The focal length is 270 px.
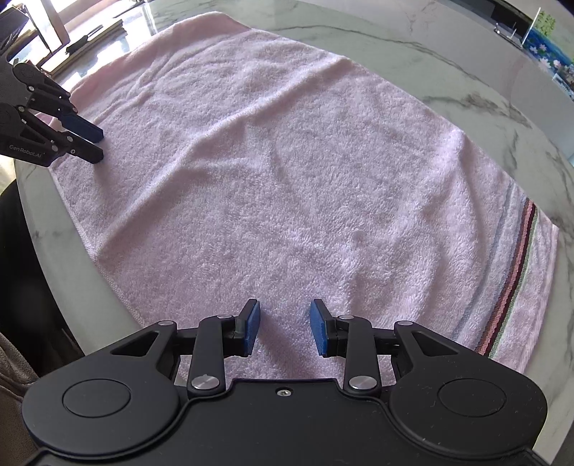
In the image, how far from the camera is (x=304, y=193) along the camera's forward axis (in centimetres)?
19.3

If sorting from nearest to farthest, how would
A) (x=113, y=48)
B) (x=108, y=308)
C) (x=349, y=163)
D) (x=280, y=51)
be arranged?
(x=108, y=308)
(x=349, y=163)
(x=280, y=51)
(x=113, y=48)

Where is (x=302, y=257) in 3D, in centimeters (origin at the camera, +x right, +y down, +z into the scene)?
(1.0, 1.1, 17.4)

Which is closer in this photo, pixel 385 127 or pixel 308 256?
pixel 308 256

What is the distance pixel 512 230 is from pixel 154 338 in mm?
276

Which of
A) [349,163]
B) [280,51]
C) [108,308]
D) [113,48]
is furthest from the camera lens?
[113,48]

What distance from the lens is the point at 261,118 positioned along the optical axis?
21.5 centimetres

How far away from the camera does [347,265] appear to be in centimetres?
17.1

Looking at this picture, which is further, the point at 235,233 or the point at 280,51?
the point at 280,51

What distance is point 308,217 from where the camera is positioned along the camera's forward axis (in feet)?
0.61

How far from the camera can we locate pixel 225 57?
26.4cm

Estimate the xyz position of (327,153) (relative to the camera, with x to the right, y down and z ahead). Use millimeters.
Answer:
(33, -70, 206)

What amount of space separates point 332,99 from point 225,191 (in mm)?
136

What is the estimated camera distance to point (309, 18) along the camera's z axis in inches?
12.31

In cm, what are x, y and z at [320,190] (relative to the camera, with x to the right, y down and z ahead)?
(2.5, -3.7, 19.3)

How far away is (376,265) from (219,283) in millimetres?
104

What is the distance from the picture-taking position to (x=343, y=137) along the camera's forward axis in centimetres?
21.1

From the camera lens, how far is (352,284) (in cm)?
16.7

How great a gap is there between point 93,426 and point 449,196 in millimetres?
248

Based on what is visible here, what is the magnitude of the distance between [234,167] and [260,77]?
121mm

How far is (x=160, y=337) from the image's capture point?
0.08 meters

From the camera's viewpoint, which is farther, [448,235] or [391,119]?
[391,119]

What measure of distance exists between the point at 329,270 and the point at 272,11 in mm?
436
